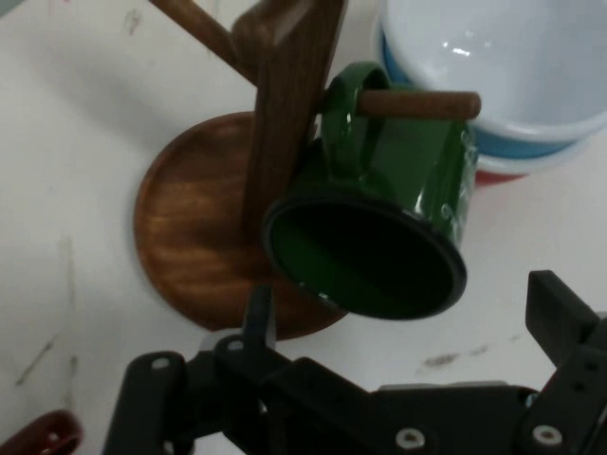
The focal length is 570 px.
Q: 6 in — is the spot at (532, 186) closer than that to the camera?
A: no
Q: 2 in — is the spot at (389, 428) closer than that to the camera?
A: no
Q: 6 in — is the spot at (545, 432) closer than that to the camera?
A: yes
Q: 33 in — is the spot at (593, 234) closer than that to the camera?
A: yes
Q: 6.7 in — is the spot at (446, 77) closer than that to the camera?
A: no
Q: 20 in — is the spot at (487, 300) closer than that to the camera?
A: yes
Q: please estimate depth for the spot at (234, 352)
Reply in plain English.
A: 5.3 in from the camera.
